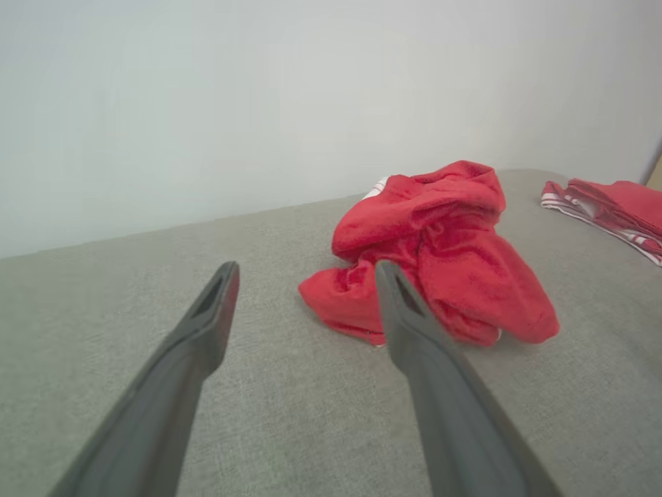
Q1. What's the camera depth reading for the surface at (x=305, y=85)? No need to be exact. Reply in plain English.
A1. About 547 mm from the camera.

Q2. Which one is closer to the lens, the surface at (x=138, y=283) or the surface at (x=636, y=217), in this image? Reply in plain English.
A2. It's the surface at (x=138, y=283).

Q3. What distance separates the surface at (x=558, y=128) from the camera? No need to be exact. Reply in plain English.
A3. I'd estimate 883 mm.

